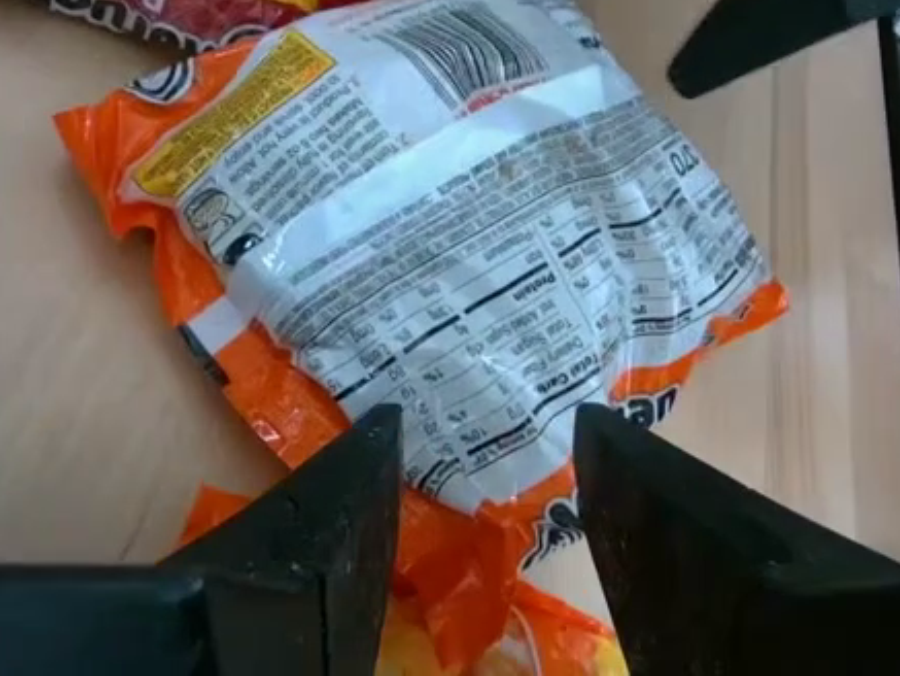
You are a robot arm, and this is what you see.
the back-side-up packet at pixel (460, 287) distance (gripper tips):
0.9 in
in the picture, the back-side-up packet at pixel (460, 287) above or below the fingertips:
above
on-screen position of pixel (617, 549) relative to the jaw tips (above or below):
below
